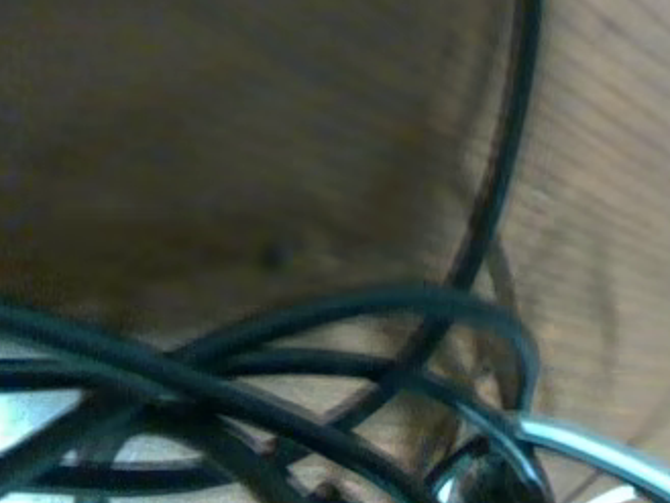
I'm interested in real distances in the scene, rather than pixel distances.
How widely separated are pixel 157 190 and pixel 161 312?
0.063ft

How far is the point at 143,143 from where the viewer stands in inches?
3.78

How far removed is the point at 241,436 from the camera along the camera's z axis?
0.111 meters

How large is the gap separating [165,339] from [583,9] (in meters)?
0.095

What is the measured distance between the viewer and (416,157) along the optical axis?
0.380 ft

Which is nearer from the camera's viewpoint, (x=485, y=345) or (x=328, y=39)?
(x=328, y=39)

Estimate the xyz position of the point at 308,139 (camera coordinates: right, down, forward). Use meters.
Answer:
(-0.004, -0.017, 0.106)

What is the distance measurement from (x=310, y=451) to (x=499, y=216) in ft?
0.188

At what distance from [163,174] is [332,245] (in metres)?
0.030

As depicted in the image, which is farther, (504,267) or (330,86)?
(504,267)

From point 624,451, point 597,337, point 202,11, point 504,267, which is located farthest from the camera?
point 624,451

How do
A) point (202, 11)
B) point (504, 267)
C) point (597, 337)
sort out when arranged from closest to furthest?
point (202, 11)
point (504, 267)
point (597, 337)

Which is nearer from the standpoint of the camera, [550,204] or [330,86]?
[330,86]

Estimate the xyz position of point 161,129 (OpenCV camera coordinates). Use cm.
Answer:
(-2.3, -1.7, 9.7)

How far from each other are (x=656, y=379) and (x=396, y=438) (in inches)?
3.49

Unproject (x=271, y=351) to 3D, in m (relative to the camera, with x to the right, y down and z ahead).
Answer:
(-0.010, 0.017, 0.114)

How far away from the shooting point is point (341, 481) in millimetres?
128

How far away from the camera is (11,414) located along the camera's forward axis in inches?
3.95

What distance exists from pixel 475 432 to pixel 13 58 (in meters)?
0.111

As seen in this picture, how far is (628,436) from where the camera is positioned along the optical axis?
179 millimetres

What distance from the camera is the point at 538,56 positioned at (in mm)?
120

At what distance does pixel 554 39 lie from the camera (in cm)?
12.0

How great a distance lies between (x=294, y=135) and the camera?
10.5 cm
